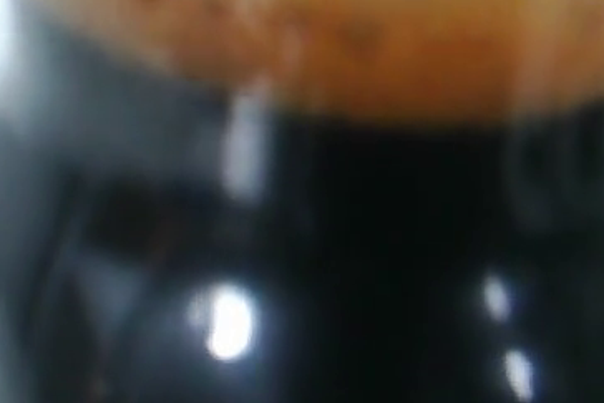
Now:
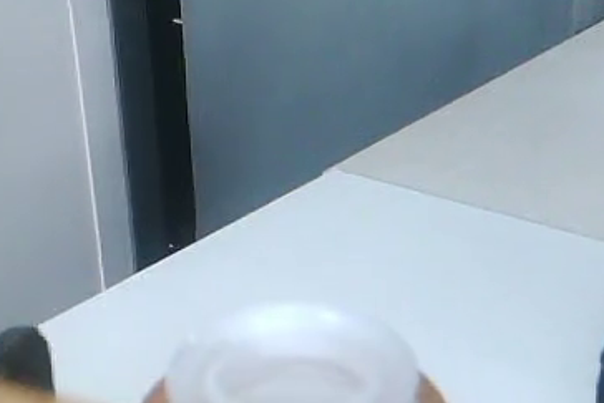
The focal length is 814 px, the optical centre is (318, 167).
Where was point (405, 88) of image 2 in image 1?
out of view
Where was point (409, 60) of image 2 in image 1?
out of view
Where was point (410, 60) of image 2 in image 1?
out of view
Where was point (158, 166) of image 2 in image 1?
out of view
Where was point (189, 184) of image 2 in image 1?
out of view
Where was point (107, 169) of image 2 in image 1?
out of view
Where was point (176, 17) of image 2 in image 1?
out of view
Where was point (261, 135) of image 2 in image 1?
out of view
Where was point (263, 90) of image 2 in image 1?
out of view
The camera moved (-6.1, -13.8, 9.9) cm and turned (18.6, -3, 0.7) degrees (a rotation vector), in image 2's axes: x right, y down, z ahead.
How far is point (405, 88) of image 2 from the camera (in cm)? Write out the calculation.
Match in image 1: out of view, so can't triangulate
Depth ≈ 149.2 cm
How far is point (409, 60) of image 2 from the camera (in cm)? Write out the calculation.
Match in image 1: out of view, so can't triangulate
Depth ≈ 147.7 cm
